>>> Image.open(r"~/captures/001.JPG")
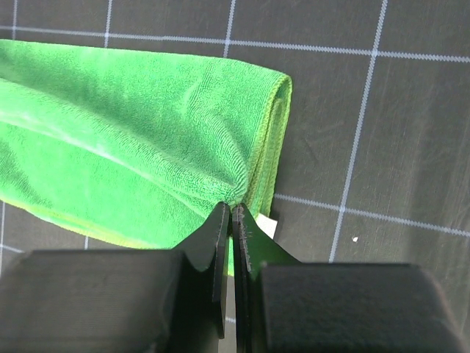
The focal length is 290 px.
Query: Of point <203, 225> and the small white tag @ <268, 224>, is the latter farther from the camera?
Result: Yes.
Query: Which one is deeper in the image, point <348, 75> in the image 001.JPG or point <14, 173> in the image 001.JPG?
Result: Point <14, 173> in the image 001.JPG.
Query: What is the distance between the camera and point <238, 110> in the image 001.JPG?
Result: 19.2 cm.
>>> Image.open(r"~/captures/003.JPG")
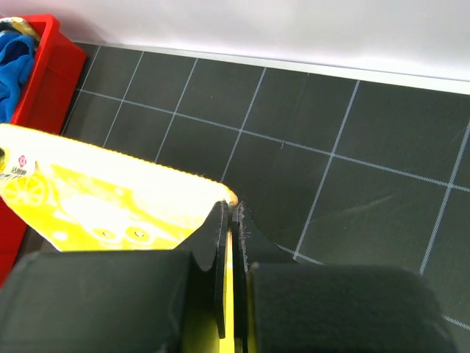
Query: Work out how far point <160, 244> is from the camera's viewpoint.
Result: 19.3 cm.
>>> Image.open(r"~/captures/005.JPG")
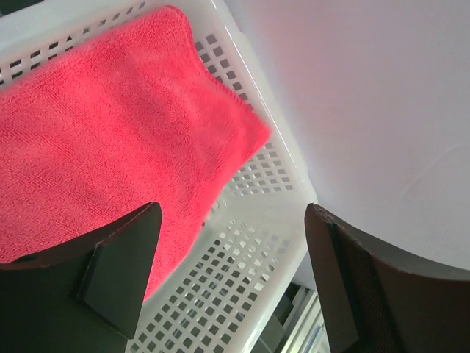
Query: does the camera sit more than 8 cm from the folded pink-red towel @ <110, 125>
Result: Yes.
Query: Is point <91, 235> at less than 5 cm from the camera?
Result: No.
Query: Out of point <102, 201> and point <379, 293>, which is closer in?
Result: Point <379, 293>.
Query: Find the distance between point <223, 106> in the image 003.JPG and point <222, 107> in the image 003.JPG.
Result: 0.2 cm.
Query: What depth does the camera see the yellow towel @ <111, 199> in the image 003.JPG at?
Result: 19.4 cm.
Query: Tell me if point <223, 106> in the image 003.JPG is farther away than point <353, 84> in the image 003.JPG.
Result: Yes.
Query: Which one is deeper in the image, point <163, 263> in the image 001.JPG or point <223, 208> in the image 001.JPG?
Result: Point <223, 208> in the image 001.JPG.
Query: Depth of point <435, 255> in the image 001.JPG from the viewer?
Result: 19.1 cm.
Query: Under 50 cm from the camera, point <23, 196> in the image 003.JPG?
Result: Yes.
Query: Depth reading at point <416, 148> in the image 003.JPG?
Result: 26.5 cm.
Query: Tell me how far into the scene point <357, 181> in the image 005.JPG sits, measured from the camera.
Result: 26.9 cm.
